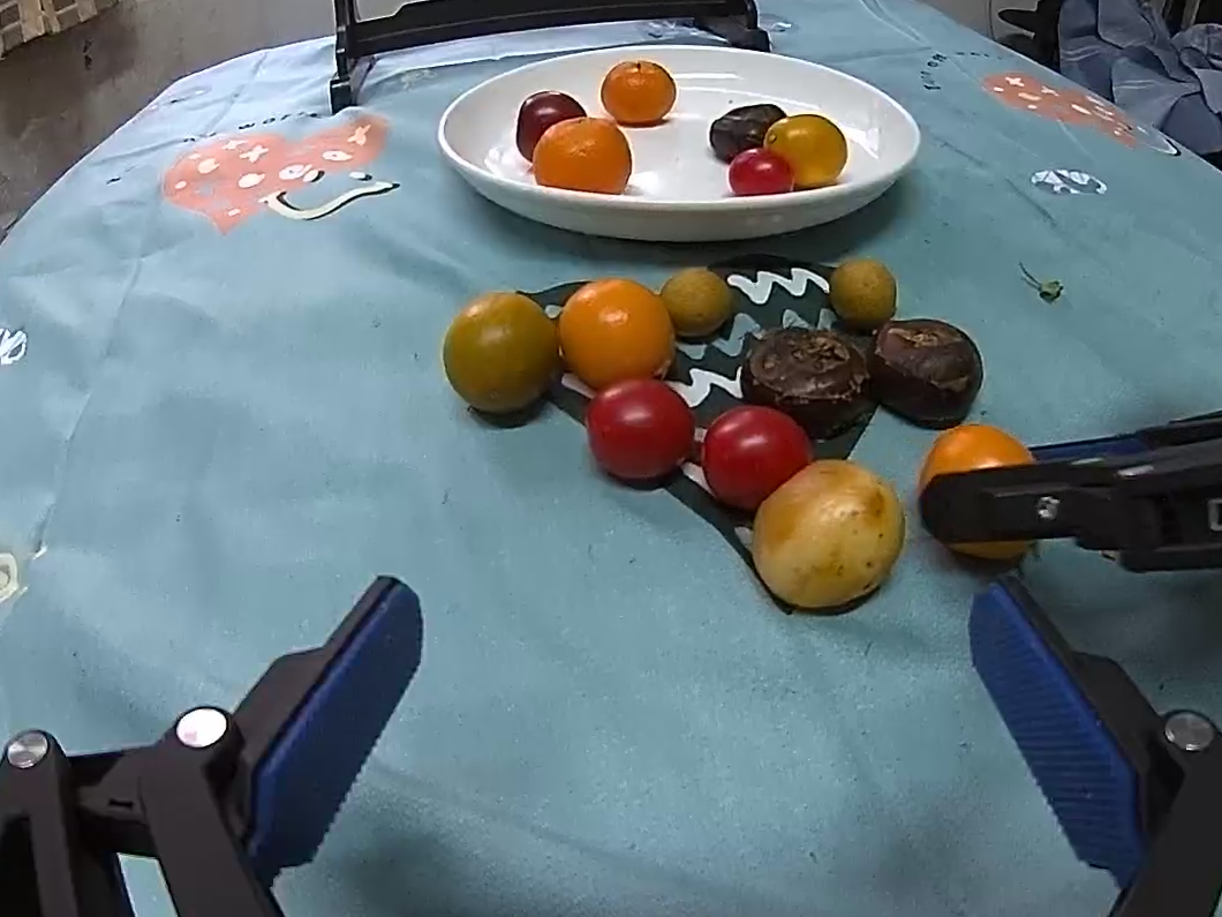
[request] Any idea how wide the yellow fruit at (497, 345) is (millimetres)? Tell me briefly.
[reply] Measured across, the yellow fruit at (497, 345) comes to 37 millimetres.
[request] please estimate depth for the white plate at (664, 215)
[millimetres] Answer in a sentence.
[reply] The distance between the lens and the white plate at (664, 215) is 270 millimetres.
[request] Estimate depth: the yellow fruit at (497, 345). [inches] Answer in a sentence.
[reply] The yellow fruit at (497, 345) is at a depth of 8.3 inches.
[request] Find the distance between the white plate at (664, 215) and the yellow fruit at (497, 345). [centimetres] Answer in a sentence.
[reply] The estimated distance from the yellow fruit at (497, 345) to the white plate at (664, 215) is 9.4 centimetres.
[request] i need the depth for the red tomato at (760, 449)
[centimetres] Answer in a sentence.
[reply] Measured from the camera, the red tomato at (760, 449) is 18.7 centimetres away.
